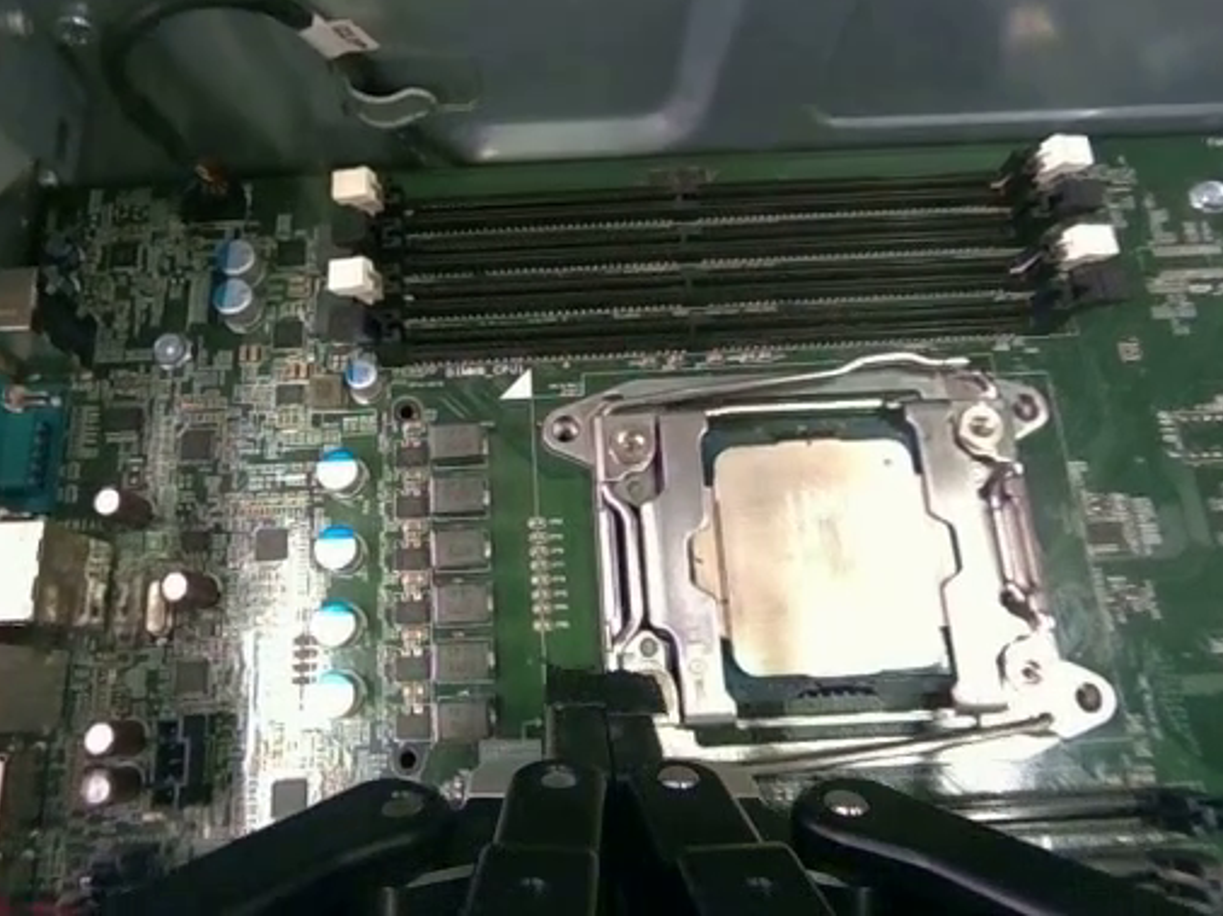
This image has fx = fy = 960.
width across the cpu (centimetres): 5
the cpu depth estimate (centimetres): 18
